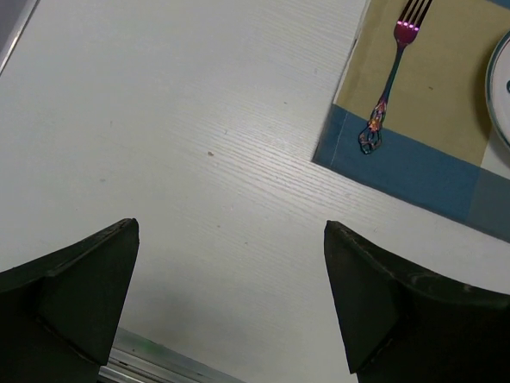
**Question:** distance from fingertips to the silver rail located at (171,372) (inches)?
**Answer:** about 10.8 in

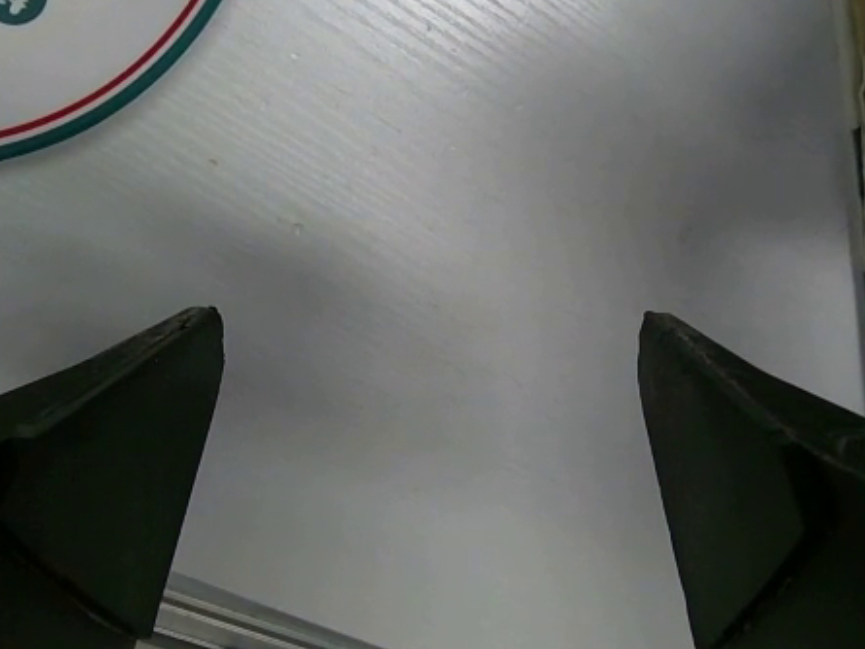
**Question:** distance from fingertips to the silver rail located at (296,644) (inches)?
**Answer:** about 8.2 in

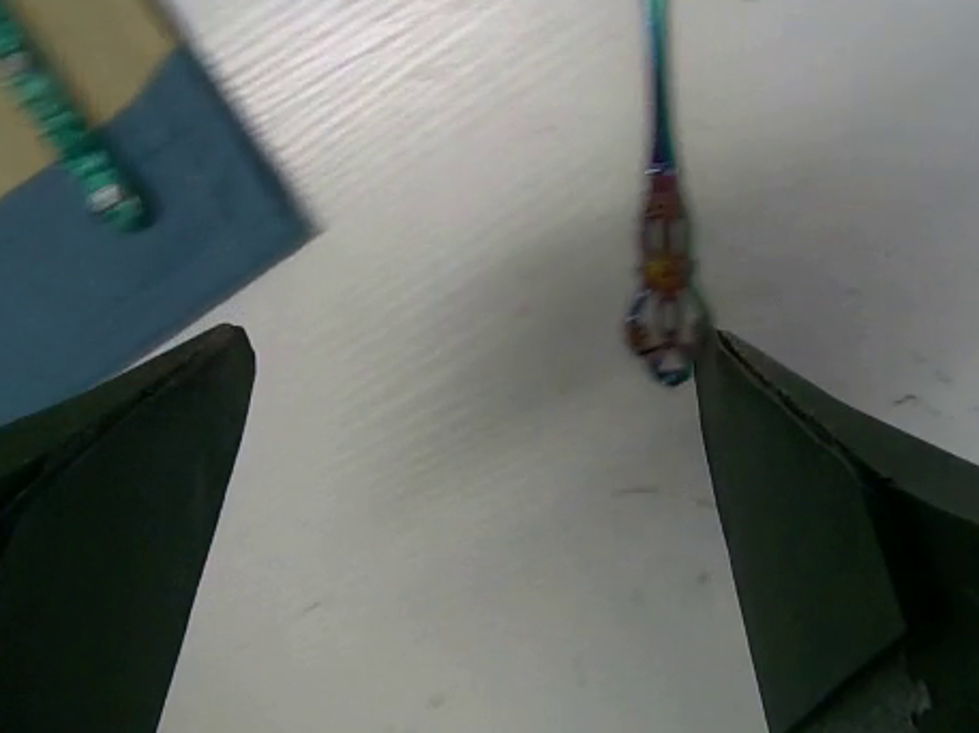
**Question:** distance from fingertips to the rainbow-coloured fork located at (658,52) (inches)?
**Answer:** about 4.7 in

